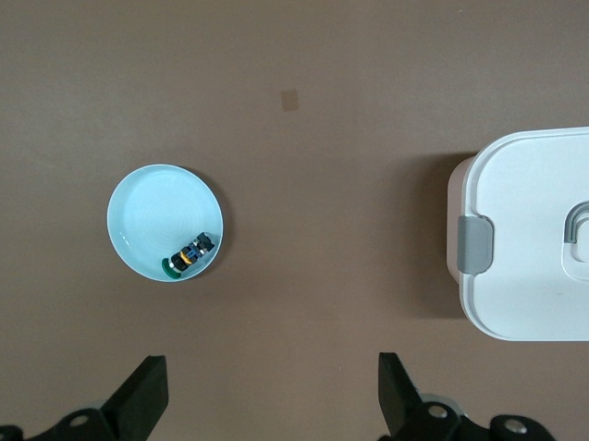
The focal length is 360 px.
[request] What distance separates the point at [182, 239] from the camera? Report lengths in centimeters. Return JSON.
[reply] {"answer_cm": 57.3}
[request] Figure out whether the point at [527, 86] or the point at [292, 392] is nearer the camera. Return JSON.
[reply] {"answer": "point at [527, 86]"}
[request] Camera-wise, the point at [184, 254] or the point at [47, 394], which is closer? Return JSON.
[reply] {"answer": "point at [184, 254]"}
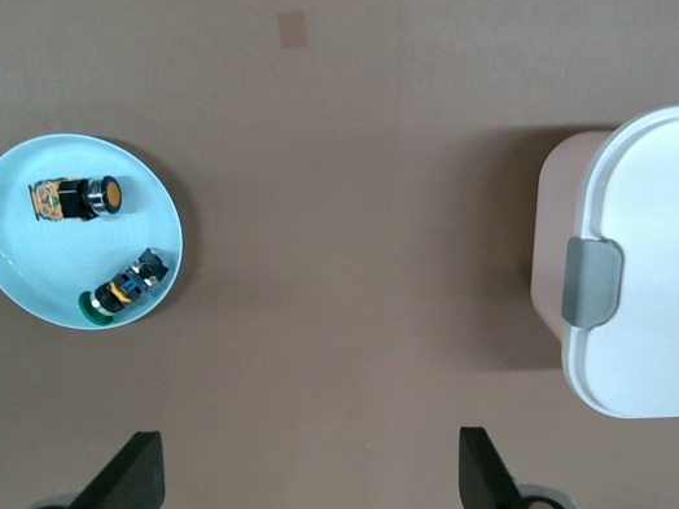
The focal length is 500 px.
[request] What distance separates the point at [21, 260] from the camera? Report lengths in centimeters. Return JSON.
[reply] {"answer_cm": 48.2}
[request] Figure out whether the point at [661, 228] or the point at [445, 96] is nearer the camera. Return JSON.
[reply] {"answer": "point at [661, 228]"}
